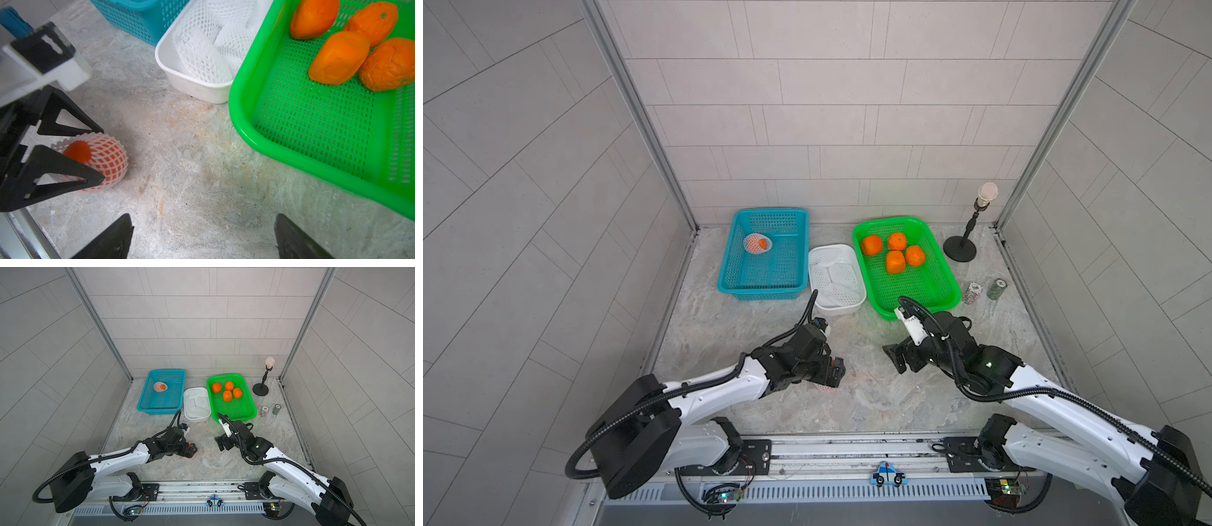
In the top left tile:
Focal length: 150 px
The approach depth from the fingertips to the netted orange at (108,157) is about 11.3 centimetres.
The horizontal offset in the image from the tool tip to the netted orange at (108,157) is 13.6 centimetres to the left.
